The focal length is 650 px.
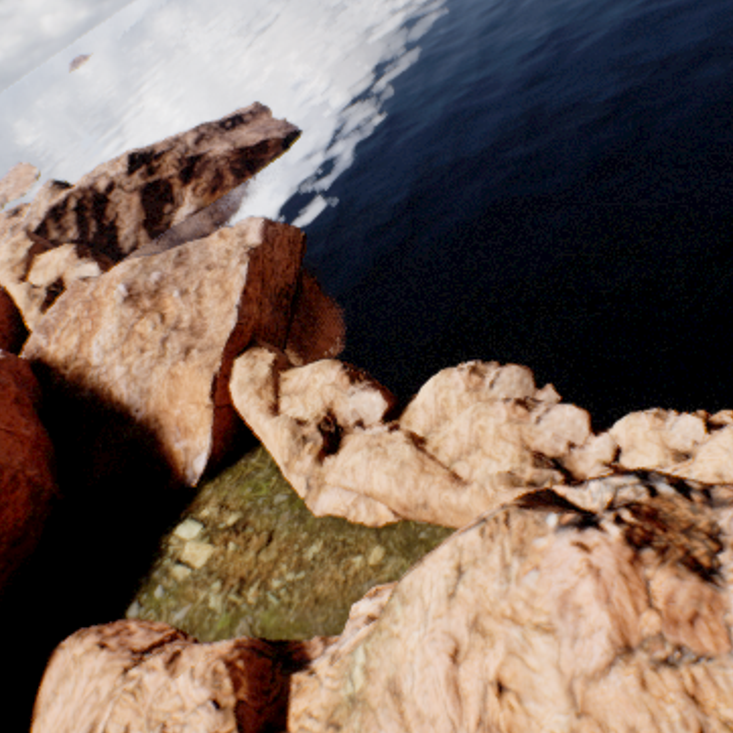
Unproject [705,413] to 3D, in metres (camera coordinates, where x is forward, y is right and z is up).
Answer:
(31.91, 16.26, -2.07)

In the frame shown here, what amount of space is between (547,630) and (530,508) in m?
4.37

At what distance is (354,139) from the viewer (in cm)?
7418

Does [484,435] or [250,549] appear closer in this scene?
[484,435]

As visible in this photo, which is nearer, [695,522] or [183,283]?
[695,522]

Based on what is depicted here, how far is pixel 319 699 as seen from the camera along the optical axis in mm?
24788

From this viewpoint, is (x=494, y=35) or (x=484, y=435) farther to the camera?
(x=494, y=35)

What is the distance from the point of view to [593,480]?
2542 centimetres

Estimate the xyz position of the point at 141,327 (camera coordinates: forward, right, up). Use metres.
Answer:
(54.15, -18.94, 3.45)

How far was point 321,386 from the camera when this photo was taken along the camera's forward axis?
41077 millimetres

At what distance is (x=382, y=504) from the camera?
34378mm

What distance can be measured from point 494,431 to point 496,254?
18564mm

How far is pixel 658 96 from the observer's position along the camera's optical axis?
50.8 meters

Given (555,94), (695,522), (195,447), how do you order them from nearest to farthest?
1. (695,522)
2. (195,447)
3. (555,94)

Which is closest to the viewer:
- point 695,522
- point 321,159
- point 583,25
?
point 695,522

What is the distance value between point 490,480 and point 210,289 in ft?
98.1

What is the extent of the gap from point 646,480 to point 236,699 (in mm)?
16638

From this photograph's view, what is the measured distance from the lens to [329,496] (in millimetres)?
36442

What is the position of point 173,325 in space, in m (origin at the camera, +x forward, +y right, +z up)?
(51.78, -15.50, 3.46)

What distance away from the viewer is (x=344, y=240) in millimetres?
59468

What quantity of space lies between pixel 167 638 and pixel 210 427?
1443cm

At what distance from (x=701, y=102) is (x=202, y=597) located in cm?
4823

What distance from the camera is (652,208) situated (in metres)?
42.8
